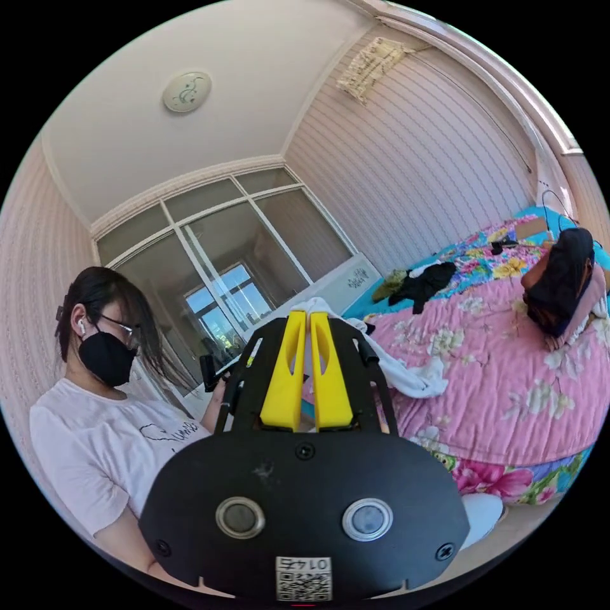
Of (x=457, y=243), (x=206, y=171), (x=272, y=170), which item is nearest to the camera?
(x=457, y=243)

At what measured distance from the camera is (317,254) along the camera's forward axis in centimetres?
246.0

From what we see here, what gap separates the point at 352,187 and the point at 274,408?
107.44 inches

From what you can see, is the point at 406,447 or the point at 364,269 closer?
the point at 406,447

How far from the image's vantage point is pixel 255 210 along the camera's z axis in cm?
207.3

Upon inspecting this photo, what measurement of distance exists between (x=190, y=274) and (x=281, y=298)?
1.073m

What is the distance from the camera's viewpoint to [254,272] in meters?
2.008

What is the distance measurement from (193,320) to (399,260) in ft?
8.831

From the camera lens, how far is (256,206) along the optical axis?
6.799ft

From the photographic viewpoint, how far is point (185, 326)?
160.8 centimetres

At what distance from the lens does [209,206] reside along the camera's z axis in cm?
179.7

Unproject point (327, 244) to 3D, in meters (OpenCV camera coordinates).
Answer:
(0.323, -1.022, 2.591)

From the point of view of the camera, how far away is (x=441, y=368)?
1.761 feet

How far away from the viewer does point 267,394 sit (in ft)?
0.220

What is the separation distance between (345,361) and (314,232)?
2743 mm

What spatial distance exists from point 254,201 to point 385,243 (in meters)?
1.897

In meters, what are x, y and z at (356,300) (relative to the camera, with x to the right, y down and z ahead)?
(0.658, -0.153, 2.275)

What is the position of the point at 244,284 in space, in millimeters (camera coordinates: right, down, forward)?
(-692, -302, 1926)

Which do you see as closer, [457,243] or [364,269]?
[457,243]

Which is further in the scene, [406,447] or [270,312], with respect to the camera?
[270,312]

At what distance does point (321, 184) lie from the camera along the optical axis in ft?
7.683

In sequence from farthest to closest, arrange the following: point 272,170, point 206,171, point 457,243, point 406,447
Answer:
point 272,170, point 206,171, point 457,243, point 406,447

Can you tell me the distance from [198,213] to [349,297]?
2130 millimetres
